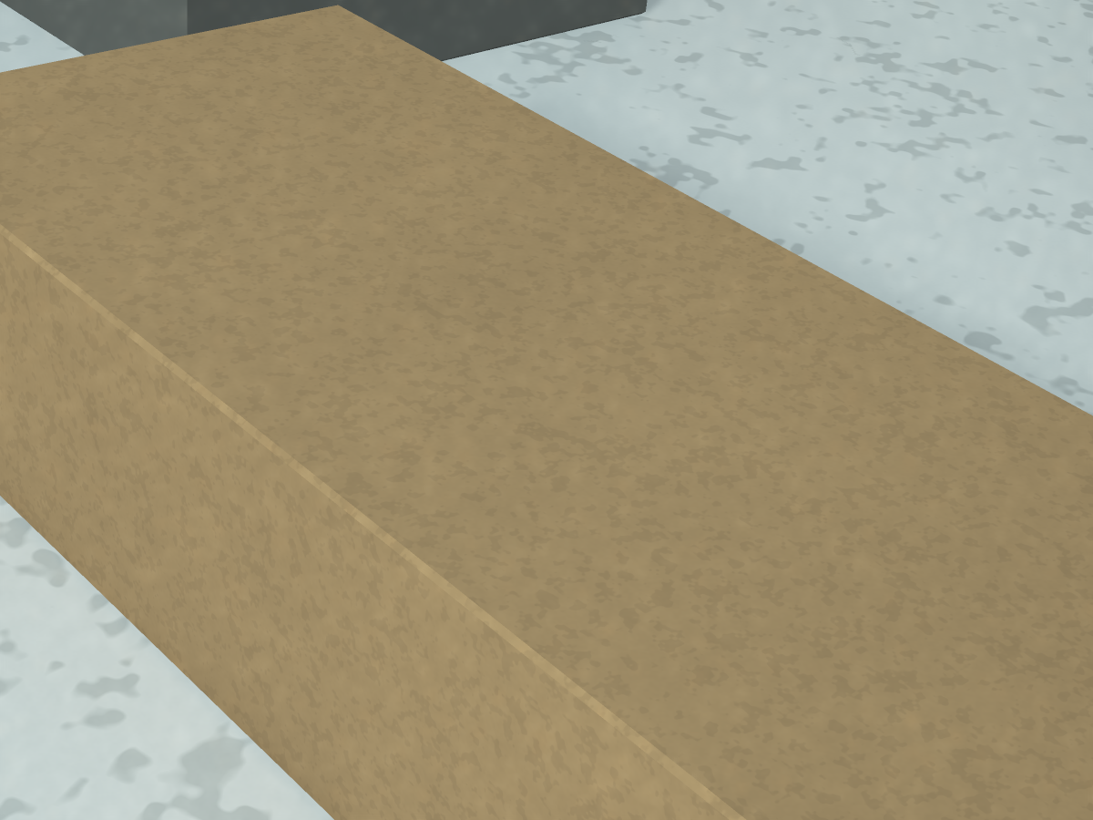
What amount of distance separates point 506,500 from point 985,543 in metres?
0.062

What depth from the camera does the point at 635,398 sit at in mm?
271

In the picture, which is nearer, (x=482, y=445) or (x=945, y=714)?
(x=945, y=714)

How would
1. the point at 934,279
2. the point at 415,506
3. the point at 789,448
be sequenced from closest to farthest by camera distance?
the point at 415,506
the point at 789,448
the point at 934,279

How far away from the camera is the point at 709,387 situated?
0.903 ft

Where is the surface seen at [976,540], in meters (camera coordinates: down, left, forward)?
(0.017, -0.056, 0.249)

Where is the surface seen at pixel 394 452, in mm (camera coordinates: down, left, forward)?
(6, 20, 253)

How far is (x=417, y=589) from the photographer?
0.770ft

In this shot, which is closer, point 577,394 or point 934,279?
point 577,394

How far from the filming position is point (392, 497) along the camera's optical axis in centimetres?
24.4

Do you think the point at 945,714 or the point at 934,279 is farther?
the point at 934,279

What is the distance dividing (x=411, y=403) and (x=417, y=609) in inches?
1.49

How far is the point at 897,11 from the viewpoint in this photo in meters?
0.581

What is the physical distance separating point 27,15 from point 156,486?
10.40 inches

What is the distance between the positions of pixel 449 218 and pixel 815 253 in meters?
0.145

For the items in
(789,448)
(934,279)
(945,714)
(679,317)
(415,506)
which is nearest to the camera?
(945,714)

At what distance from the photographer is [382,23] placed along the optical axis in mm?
489

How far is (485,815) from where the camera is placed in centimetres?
23.8

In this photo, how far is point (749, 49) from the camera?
541 mm

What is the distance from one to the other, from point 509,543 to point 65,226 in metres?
0.102

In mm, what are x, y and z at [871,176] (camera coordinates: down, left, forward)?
(-58, -80, 476)

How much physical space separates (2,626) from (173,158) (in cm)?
8.2

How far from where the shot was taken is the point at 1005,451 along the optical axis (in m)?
0.269
